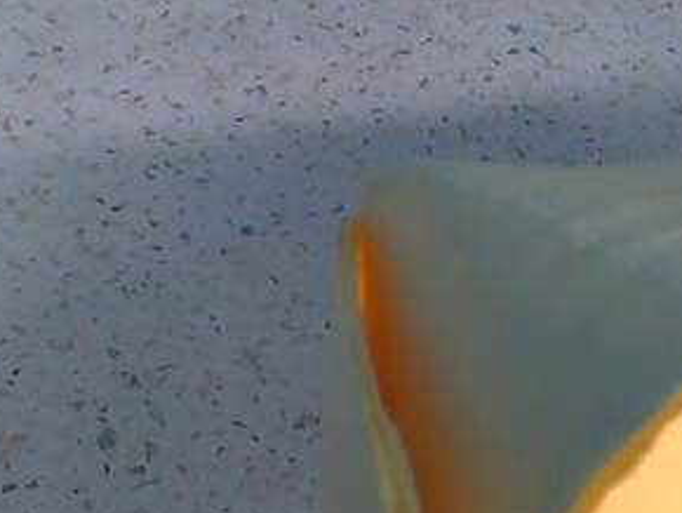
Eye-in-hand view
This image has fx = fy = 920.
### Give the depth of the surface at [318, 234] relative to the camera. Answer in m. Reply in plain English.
From the lens, the surface at [318, 234] is about 0.232 m away.

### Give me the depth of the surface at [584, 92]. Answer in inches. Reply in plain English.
In this image, the depth of the surface at [584, 92] is roughly 10.8 in.

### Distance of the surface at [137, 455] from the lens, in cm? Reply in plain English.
The surface at [137, 455] has a depth from the camera of 19.5 cm.

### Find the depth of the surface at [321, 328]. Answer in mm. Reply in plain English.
The camera sees the surface at [321, 328] at a depth of 219 mm.

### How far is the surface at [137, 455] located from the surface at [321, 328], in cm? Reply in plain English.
The surface at [321, 328] lies at a distance from the surface at [137, 455] of about 5.3 cm.

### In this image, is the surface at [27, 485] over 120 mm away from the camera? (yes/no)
yes

